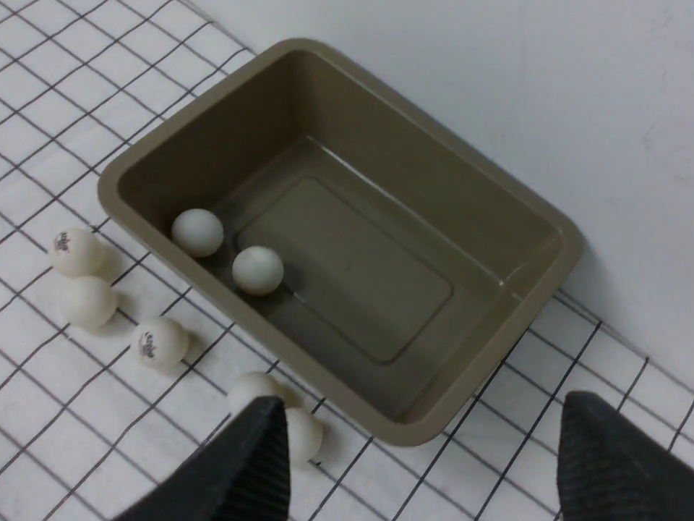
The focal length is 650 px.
How far away from the viewer does the spot at pixel (40, 388) sit? Tell me briefly. Somewhere near 0.506 m.
What is the distance between the camera and the spot at pixel (562, 273)? Tell me briefly. 0.468 m or so.
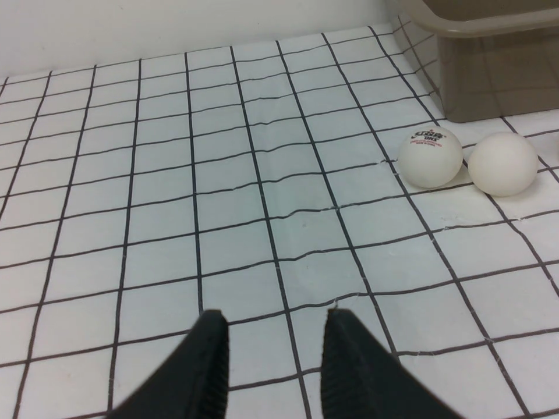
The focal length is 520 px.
How far away from the viewer does the spot at pixel (251, 111) sit? Tell me briefly. Somewhere near 0.449 m.
What is the distance between the camera and the spot at pixel (445, 161)? Tell me briefly. 0.329 m or so.
